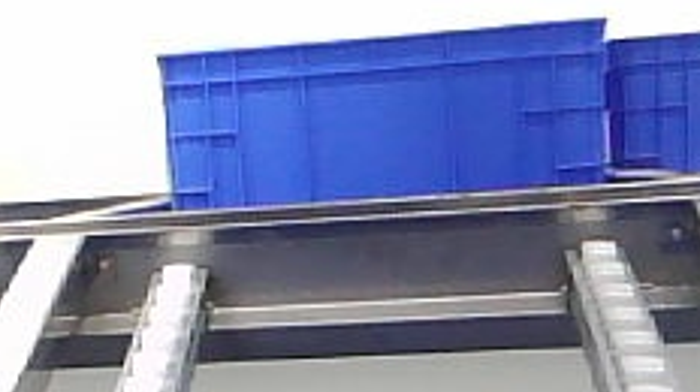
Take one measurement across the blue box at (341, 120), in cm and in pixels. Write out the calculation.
Physical size: about 42.0 cm
Edge pixels: (169, 134), (602, 100)
Size in pixels = sqrt((602 - 169)^2 + (134 - 100)^2) = 434 px
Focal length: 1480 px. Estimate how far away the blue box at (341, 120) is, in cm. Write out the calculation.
Distance from the camera = focal length * physical size / size in pixels = 1480 * 42.0 / 434 = 143.2 cm
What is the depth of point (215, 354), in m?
1.124
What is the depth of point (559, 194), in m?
1.106
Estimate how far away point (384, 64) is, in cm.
145.5
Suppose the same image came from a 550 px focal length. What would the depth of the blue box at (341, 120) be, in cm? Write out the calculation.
Distance from the camera = focal length * physical size / size in pixels = 550 * 42.0 / 434 = 53.2 cm
